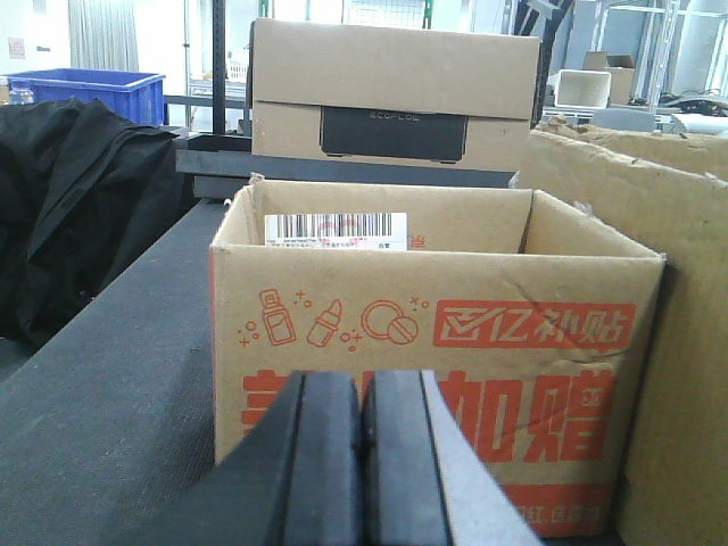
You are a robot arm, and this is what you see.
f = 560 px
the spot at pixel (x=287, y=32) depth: 893 mm.
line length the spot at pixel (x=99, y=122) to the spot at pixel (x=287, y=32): 428 mm.
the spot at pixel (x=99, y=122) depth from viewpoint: 1072 mm.
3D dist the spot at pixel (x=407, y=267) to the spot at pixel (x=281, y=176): 727 mm.
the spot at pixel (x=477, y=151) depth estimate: 984 mm.
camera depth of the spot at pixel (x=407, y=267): 256 mm.
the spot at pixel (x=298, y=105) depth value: 937 mm.
